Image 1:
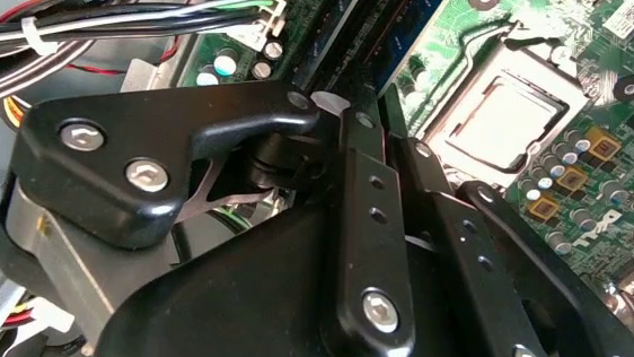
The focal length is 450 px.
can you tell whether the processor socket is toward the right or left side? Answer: Right.
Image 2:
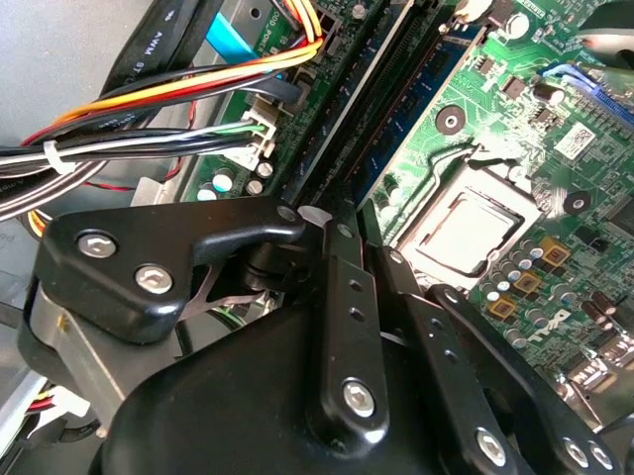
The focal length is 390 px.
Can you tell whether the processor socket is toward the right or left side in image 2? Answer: Right.
